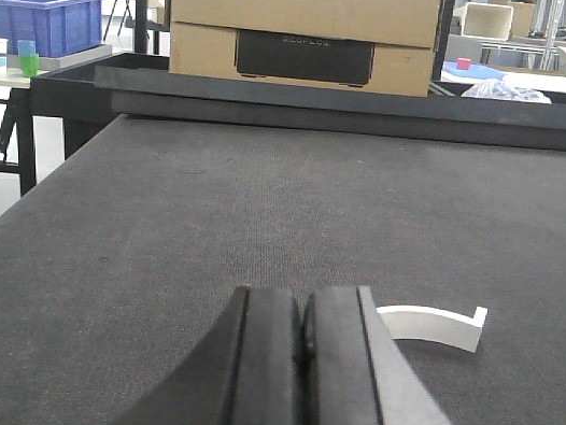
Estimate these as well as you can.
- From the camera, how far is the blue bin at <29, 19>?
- Approximately 135.5 centimeters.
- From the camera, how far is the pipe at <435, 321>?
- Approximately 38.5 centimeters.
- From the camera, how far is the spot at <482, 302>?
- Approximately 45.2 centimeters.
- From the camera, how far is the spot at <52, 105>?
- Approximately 126.1 centimeters.
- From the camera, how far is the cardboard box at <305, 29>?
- Approximately 88.8 centimeters.
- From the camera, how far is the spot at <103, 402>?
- Approximately 31.5 centimeters.
